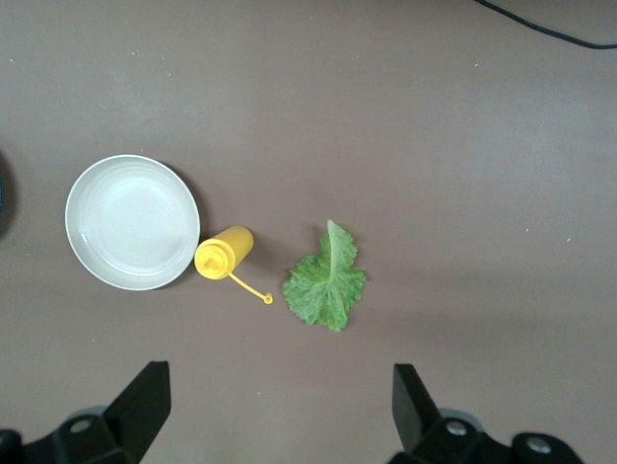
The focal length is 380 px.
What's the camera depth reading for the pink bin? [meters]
I can't tell, because I don't see any pink bin.
